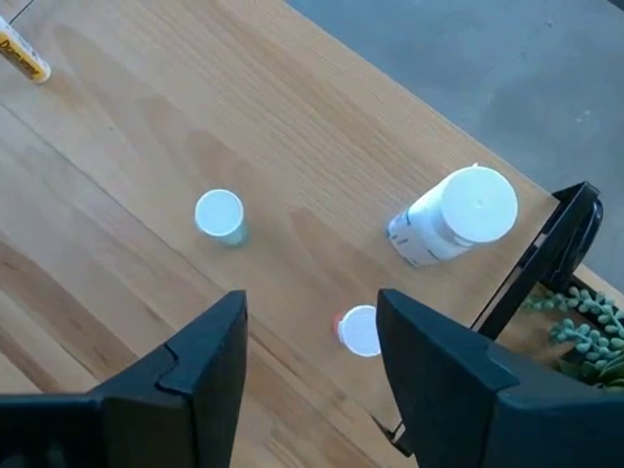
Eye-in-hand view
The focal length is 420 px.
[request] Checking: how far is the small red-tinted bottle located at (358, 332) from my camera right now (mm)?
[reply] 222 mm
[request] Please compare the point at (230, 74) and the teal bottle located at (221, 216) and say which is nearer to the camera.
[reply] The teal bottle located at (221, 216)
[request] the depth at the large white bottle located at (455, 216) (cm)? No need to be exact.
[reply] 21 cm
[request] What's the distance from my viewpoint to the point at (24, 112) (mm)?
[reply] 289 mm
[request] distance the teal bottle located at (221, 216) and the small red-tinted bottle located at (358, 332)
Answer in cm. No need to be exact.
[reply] 10 cm
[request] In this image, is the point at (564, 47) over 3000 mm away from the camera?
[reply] Nope
